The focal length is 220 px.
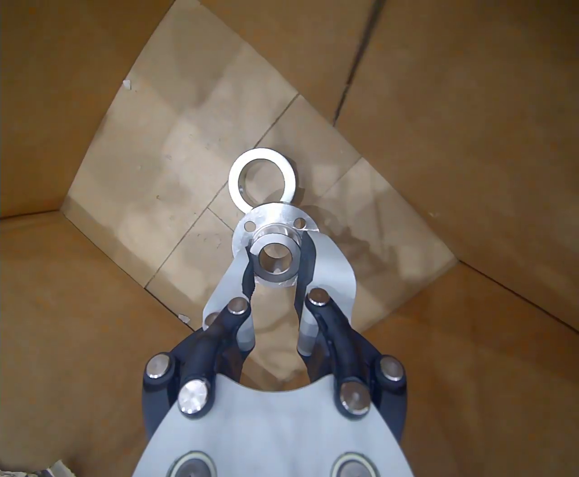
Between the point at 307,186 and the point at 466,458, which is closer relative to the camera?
the point at 466,458

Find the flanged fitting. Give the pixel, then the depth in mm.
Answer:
[271,220], 126 mm

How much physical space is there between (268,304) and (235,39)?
212 millimetres

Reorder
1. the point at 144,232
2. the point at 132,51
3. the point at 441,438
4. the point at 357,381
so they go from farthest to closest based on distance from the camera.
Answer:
1. the point at 144,232
2. the point at 132,51
3. the point at 441,438
4. the point at 357,381

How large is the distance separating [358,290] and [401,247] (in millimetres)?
51

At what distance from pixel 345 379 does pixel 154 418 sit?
0.177ft

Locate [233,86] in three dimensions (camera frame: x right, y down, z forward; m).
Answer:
(-0.040, -0.112, 0.156)

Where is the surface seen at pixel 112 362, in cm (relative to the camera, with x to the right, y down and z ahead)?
(-13.5, 9.6, 16.2)

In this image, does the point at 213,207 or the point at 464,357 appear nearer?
the point at 464,357

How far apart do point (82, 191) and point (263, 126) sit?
7.18 inches

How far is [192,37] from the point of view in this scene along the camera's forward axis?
14.8 centimetres

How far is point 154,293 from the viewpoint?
0.717ft

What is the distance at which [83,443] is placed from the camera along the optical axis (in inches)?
4.60

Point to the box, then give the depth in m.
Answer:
(135, 134), 0.174 m

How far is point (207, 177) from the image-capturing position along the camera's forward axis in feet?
0.582

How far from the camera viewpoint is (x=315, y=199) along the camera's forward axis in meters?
0.173

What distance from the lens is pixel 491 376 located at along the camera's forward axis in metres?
0.095

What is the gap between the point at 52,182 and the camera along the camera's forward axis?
0.176 metres

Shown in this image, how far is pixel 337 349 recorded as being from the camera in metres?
0.070
